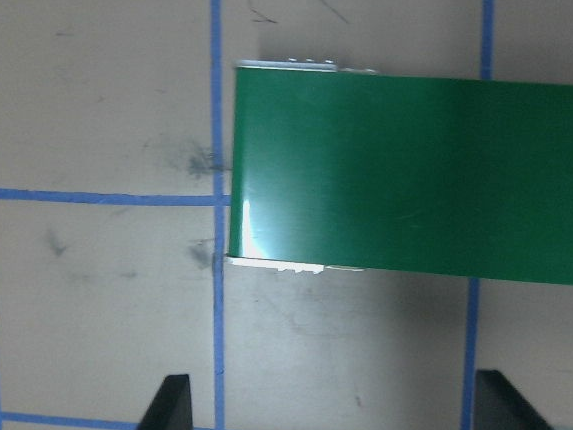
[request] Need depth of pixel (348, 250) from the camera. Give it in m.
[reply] 0.366 metres
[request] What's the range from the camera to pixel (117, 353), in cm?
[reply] 47.1 centimetres
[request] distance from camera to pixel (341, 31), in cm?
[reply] 41.4 centimetres
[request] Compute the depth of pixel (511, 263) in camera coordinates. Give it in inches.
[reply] 14.1 inches
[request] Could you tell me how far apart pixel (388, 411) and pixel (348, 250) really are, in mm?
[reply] 191 millimetres
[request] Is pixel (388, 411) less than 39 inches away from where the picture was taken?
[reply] yes
